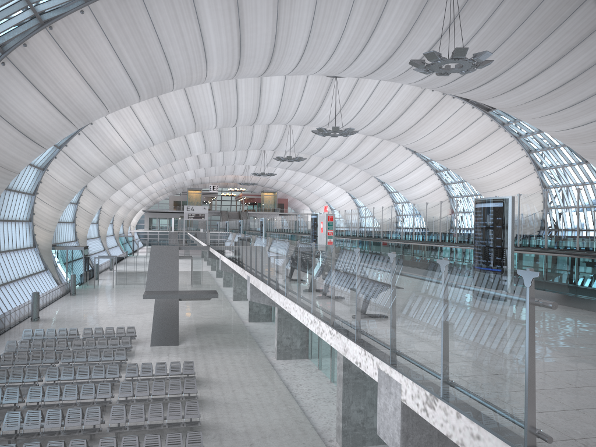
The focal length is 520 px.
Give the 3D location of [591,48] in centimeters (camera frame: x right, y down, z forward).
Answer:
(1752, -1044, 3080)

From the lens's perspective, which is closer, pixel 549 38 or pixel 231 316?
pixel 549 38

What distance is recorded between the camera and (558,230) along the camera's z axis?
11410mm

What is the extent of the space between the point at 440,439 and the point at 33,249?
151 feet

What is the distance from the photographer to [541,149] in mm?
48960

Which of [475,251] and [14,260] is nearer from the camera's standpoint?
[475,251]

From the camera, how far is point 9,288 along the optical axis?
3510 centimetres

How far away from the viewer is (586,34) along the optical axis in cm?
2998

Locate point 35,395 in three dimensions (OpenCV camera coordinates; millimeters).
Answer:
(-8610, 5635, 16912)

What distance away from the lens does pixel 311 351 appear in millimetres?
24608

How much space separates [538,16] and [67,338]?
30844mm

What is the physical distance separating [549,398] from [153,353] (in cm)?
2360

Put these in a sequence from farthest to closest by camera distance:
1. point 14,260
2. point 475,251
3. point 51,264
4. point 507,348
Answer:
1. point 51,264
2. point 14,260
3. point 475,251
4. point 507,348

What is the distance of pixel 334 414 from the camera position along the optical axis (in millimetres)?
17602

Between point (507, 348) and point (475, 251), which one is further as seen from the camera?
point (475, 251)

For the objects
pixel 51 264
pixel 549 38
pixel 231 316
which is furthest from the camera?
pixel 51 264

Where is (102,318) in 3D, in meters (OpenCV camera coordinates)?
(-12.99, 6.33, 34.33)

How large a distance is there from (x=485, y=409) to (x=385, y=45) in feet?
99.7

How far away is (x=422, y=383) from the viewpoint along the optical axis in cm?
421

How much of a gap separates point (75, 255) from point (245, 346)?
30027mm

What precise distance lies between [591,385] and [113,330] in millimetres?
26102

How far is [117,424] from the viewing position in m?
16.2

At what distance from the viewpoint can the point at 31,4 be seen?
21.1 metres
